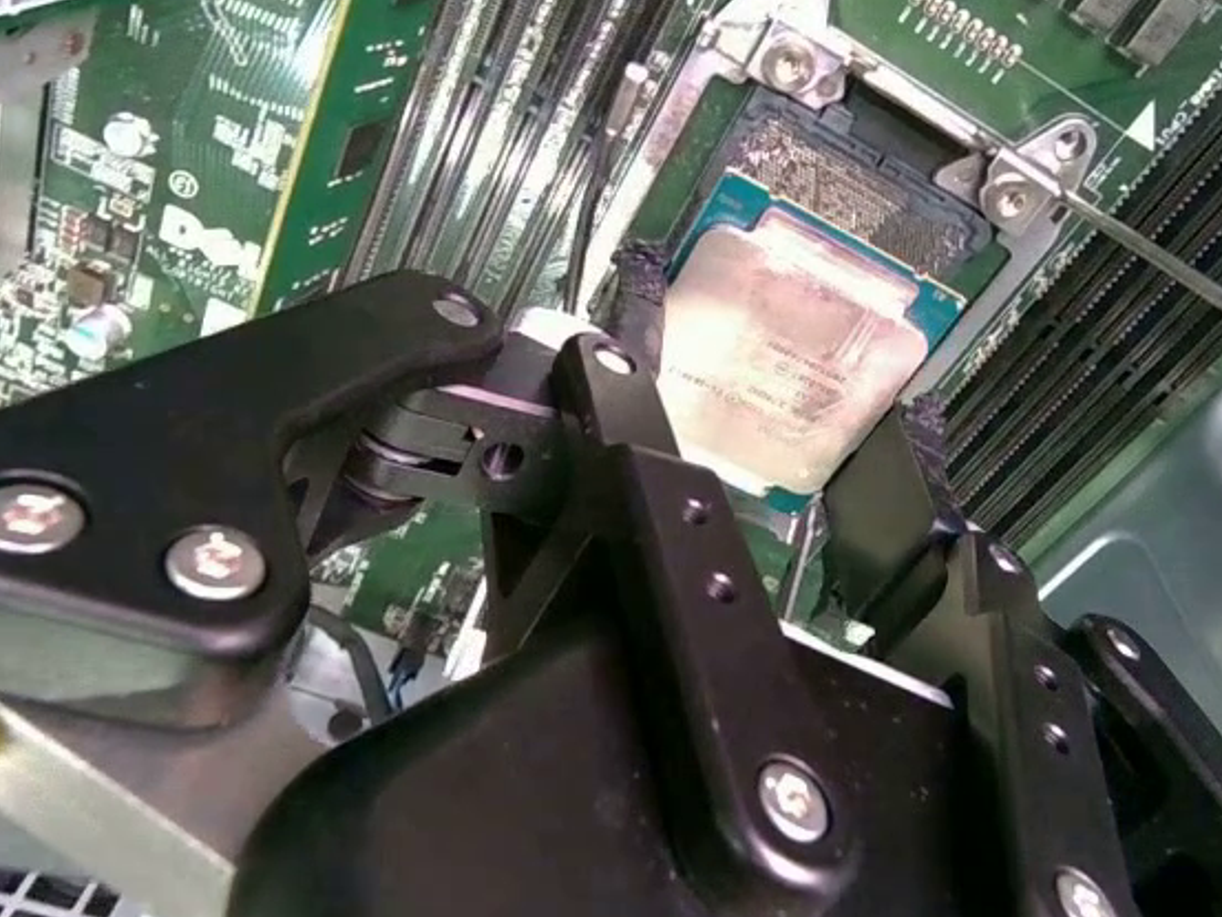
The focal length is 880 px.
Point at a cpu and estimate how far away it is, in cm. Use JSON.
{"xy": [798, 343], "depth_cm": 14.3}
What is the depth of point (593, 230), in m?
0.165
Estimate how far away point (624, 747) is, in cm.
6.7
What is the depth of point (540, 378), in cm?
11.0
